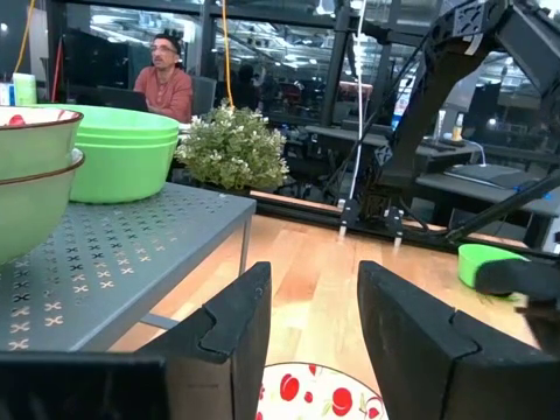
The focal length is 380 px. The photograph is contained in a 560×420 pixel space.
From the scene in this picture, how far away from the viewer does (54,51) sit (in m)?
3.363

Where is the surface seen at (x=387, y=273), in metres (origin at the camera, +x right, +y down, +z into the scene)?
(0.027, 0.016, 0.094)

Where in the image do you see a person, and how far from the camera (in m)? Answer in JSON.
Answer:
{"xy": [166, 82], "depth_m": 2.390}

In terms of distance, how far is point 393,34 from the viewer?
1157 millimetres

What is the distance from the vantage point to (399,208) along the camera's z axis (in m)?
0.753

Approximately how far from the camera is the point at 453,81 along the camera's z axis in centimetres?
57.8

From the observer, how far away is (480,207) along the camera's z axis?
3.119ft

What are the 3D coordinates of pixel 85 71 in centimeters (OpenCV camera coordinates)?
(-176.6, -125.6, 339.5)

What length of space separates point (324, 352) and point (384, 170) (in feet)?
1.319

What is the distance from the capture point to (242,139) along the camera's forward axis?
2.015 ft

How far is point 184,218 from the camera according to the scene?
0.277m

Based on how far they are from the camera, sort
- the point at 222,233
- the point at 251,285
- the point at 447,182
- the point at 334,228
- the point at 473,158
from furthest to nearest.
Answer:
the point at 473,158, the point at 447,182, the point at 334,228, the point at 222,233, the point at 251,285

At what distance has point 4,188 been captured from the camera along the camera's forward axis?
5.31 inches

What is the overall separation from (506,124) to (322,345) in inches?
108.75

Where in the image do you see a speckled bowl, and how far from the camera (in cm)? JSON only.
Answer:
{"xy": [317, 394], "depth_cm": 25.6}

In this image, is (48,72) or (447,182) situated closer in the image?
(447,182)

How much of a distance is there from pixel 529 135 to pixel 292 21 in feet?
6.405

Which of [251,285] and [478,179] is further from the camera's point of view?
[478,179]

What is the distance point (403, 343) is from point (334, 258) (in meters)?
0.551
